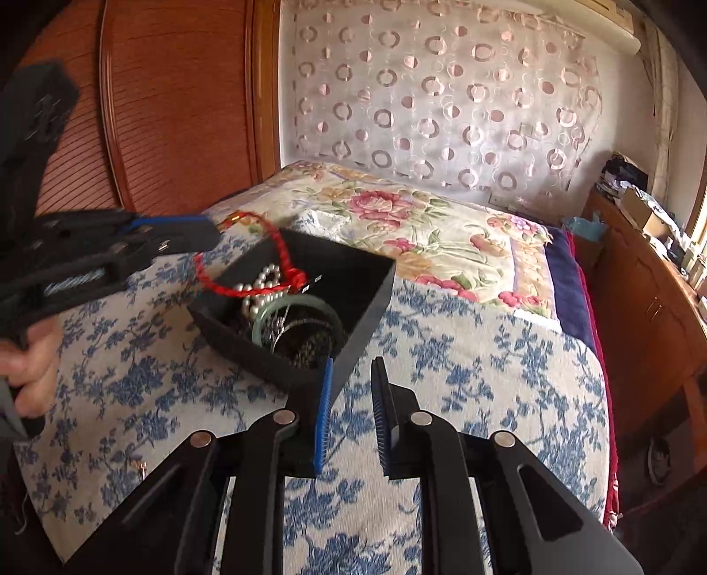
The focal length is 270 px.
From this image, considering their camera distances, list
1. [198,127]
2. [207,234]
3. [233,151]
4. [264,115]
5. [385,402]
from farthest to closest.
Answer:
1. [264,115]
2. [233,151]
3. [198,127]
4. [207,234]
5. [385,402]

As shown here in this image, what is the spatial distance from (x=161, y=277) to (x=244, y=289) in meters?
0.18

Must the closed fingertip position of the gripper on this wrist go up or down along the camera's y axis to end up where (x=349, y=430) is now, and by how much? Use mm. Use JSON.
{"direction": "down", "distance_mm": 59}

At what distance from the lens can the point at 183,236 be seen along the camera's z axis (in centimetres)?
12.3

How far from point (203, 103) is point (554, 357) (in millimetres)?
1285

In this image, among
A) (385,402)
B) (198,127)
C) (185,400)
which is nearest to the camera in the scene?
(385,402)

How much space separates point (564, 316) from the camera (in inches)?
26.04

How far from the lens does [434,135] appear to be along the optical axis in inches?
63.08

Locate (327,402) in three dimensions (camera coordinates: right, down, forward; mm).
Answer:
(-8, 36, 90)

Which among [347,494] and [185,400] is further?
[185,400]

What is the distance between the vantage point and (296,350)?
0.730 ft

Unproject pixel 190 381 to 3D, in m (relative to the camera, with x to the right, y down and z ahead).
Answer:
(-0.141, 0.072, 0.200)

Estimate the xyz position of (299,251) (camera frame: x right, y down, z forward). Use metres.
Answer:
(-0.052, -0.047, 0.267)

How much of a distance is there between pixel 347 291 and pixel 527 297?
2.341ft

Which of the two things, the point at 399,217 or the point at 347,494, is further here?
the point at 399,217

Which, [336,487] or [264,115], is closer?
[336,487]

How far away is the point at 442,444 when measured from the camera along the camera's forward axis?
0.215 ft

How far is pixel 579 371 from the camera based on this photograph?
20.8cm

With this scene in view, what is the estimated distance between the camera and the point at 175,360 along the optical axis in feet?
0.70

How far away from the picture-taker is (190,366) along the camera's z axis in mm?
209

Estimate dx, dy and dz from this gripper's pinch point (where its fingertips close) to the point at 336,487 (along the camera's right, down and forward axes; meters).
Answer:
(-0.011, 0.089, 0.021)

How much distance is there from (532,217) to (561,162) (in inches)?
19.34

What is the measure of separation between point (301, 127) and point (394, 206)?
4.685ft

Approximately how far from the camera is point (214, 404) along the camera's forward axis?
0.615 feet

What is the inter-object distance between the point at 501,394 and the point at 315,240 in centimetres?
22.1

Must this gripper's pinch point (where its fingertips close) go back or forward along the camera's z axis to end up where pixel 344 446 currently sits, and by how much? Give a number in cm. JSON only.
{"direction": "forward", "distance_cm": 4.3}

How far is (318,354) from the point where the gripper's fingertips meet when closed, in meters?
0.10
